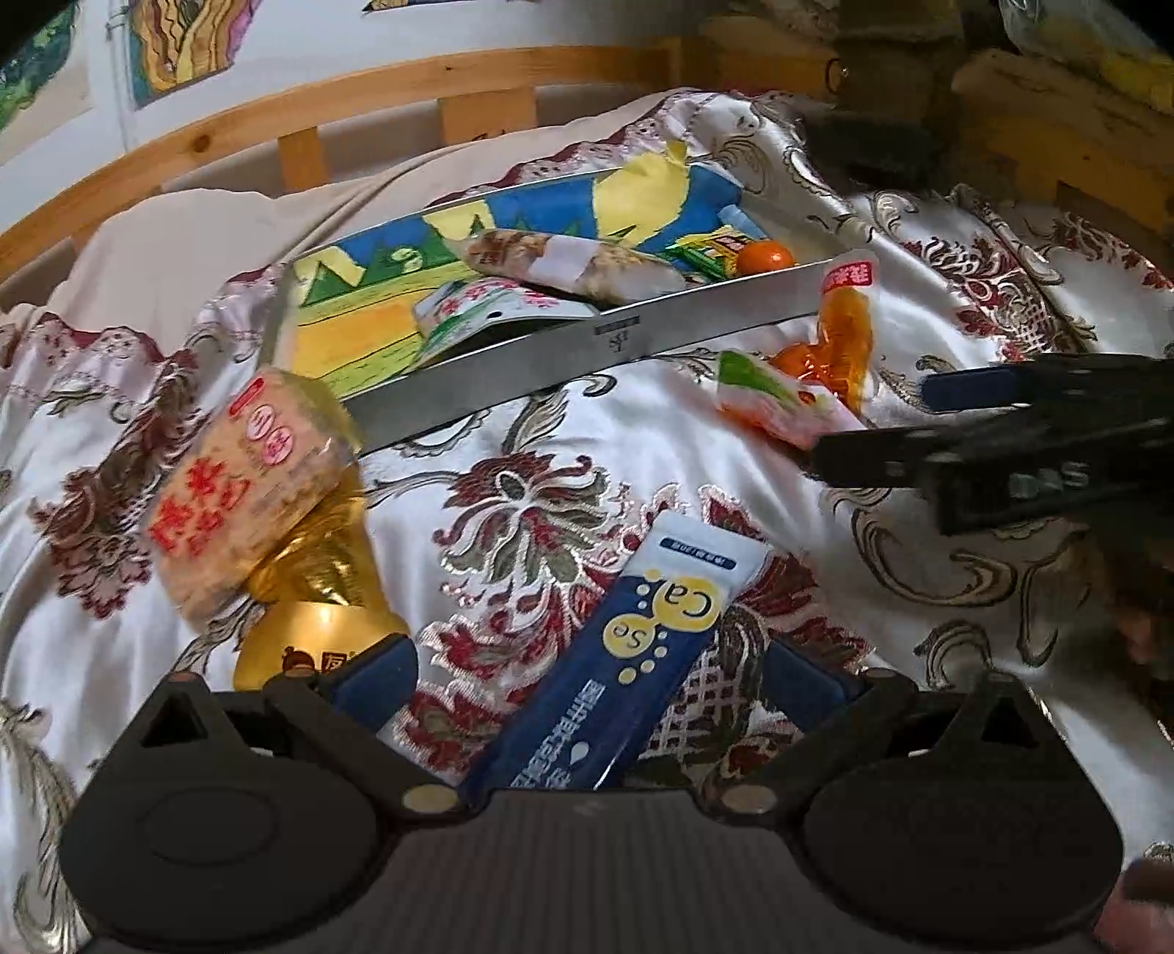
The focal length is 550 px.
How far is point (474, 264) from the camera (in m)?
0.308
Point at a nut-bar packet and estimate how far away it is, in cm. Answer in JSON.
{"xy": [593, 713], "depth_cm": 15.1}
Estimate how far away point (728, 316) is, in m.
0.273
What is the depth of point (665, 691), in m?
0.158
